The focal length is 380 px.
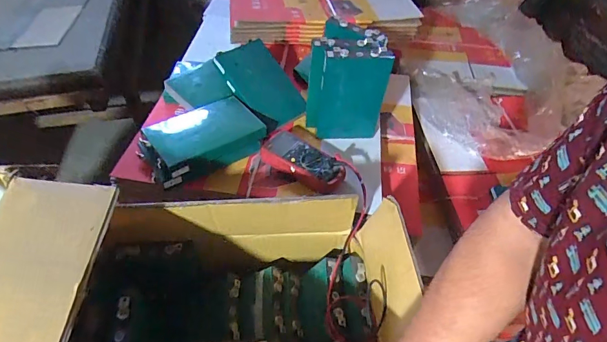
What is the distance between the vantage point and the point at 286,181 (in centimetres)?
77.5

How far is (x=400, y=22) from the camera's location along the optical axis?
3.671 feet

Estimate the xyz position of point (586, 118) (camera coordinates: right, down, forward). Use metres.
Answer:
(0.218, -0.040, 0.293)

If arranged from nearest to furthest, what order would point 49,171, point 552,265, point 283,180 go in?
point 552,265
point 49,171
point 283,180

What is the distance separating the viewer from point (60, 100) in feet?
4.089

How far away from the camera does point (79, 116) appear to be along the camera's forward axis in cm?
166.6

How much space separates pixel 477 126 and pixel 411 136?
192 mm

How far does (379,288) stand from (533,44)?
133.5 cm

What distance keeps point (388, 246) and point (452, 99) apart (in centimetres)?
74.9

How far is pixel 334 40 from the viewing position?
29.64 inches

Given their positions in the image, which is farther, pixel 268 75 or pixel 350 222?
pixel 268 75

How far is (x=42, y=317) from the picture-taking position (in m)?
0.397

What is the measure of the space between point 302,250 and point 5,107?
110.2 centimetres

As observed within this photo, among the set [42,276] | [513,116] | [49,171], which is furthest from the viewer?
[513,116]

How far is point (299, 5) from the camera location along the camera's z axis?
3.807 ft

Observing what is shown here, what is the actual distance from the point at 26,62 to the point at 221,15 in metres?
0.697

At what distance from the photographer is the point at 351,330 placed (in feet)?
1.986

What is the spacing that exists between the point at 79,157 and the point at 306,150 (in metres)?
1.605

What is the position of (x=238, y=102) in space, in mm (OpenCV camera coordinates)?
(-144, -152, 839)

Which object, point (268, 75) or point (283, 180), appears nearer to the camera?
point (283, 180)

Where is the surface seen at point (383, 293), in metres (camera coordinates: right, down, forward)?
(0.118, 0.182, 0.570)

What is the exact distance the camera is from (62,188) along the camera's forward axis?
49.8 cm

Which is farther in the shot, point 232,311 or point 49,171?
point 232,311
